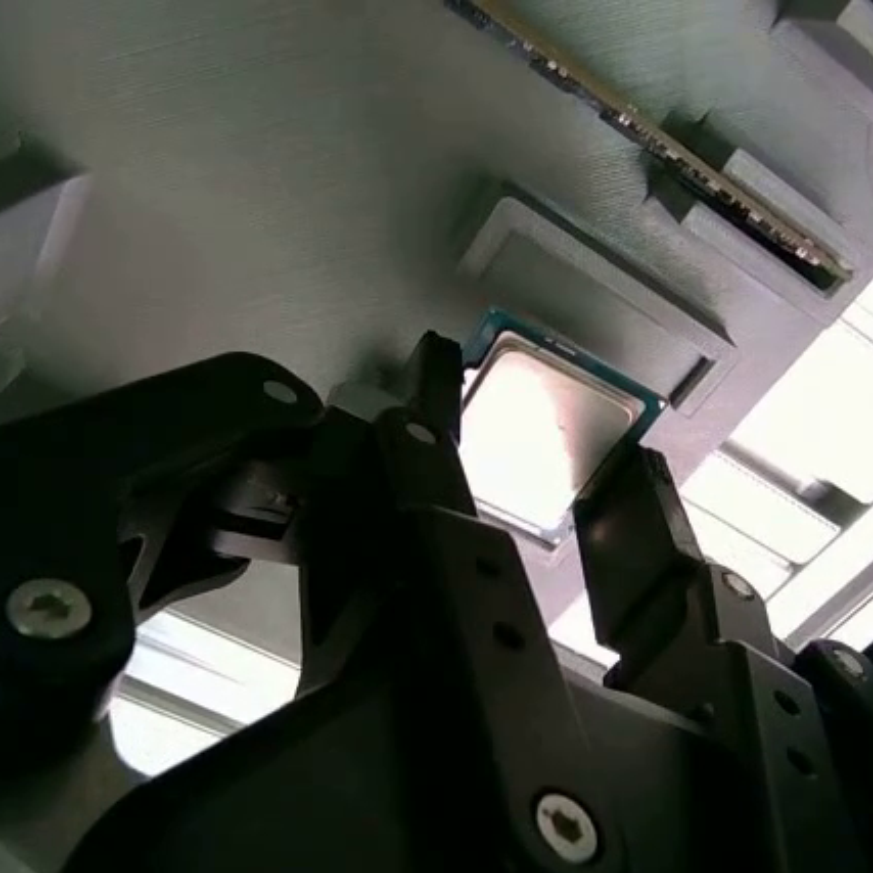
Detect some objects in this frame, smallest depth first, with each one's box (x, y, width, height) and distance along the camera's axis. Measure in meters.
RAM memory stick: [446, 0, 407, 292], 0.134 m
gray plastic holder: [650, 121, 211, 202], 0.137 m
gray plastic holder: [458, 184, 280, 233], 0.152 m

